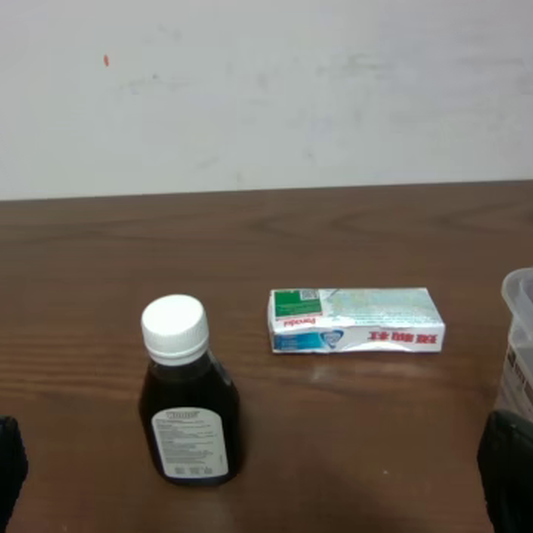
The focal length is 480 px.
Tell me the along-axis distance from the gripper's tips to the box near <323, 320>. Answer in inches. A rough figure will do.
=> about 8 inches
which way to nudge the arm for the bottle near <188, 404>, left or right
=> left
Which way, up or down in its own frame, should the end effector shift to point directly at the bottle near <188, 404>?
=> down
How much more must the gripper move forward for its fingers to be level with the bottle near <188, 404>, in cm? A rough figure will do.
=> about 11 centimeters
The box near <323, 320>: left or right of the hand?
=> right
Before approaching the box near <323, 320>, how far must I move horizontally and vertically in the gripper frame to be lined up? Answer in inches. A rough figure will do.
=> 2 inches to the right; 4 inches down
